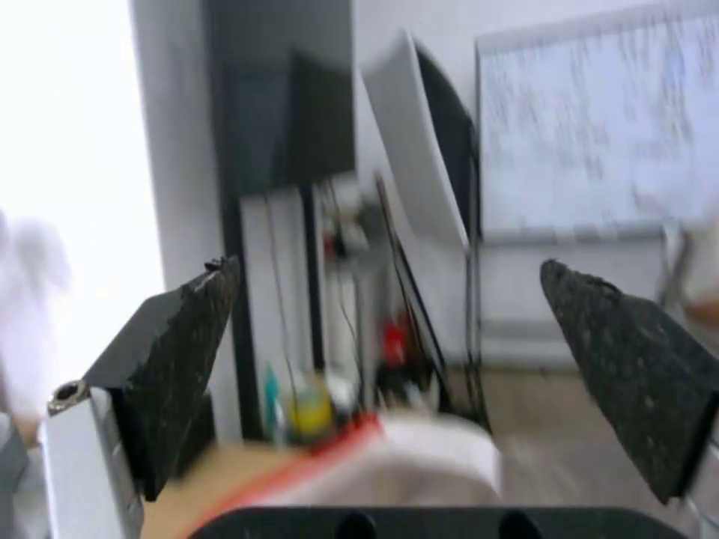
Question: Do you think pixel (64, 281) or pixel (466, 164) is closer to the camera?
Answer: pixel (64, 281)

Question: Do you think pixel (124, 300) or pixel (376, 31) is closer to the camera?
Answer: pixel (124, 300)

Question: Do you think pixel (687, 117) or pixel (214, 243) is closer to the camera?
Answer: pixel (214, 243)

